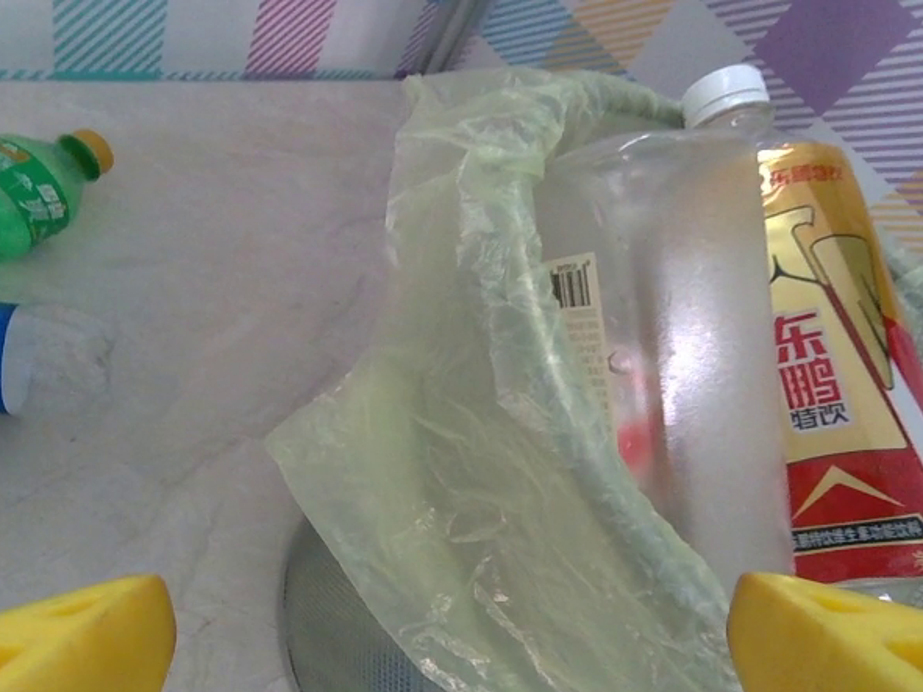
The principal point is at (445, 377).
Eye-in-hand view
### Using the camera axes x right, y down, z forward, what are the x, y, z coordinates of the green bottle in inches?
(-9.6, -4.3, 13.6)

